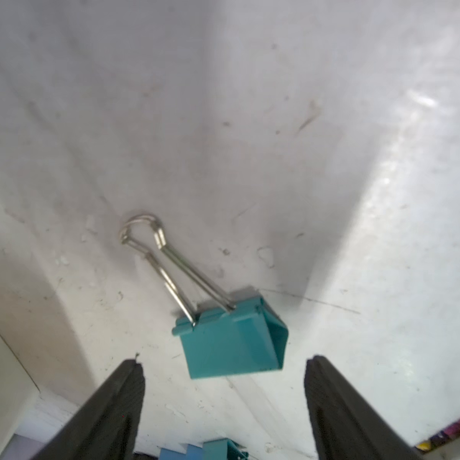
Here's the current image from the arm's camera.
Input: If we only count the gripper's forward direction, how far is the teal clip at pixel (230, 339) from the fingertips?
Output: The teal clip at pixel (230, 339): 1.8 centimetres.
